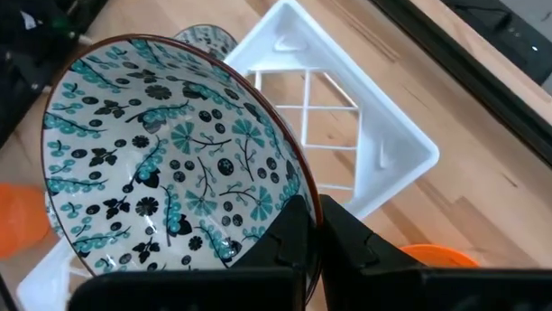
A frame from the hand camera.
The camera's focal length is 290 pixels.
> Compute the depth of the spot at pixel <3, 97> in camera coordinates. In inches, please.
20.0 inches
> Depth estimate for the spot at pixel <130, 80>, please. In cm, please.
12.8 centimeters
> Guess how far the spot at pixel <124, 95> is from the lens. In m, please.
0.135 meters
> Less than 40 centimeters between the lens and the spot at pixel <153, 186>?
yes
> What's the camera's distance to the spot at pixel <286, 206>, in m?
0.092 meters
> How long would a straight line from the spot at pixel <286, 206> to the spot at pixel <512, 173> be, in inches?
11.1 inches
